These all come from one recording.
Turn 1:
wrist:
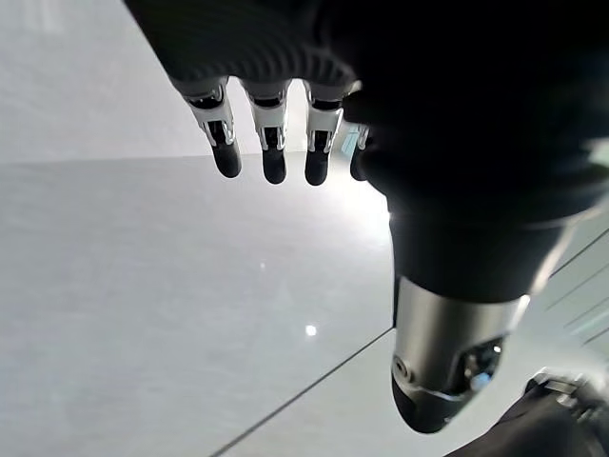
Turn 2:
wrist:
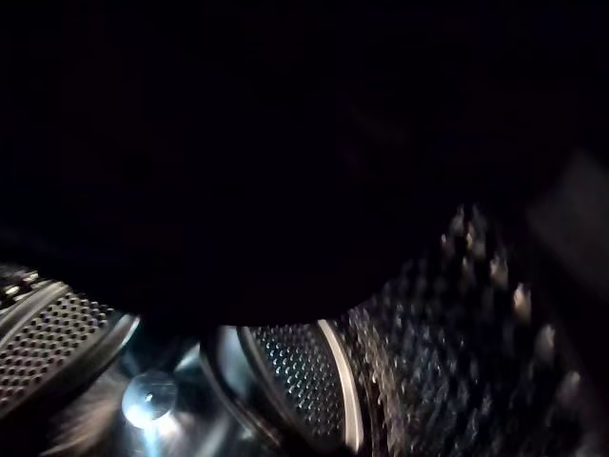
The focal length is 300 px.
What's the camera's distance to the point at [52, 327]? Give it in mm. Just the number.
127
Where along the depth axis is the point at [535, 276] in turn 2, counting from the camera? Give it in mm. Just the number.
80
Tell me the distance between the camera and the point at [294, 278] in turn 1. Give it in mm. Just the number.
1005
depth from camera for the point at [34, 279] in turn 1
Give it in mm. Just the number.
677
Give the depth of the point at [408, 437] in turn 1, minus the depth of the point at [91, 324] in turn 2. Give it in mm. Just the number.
633
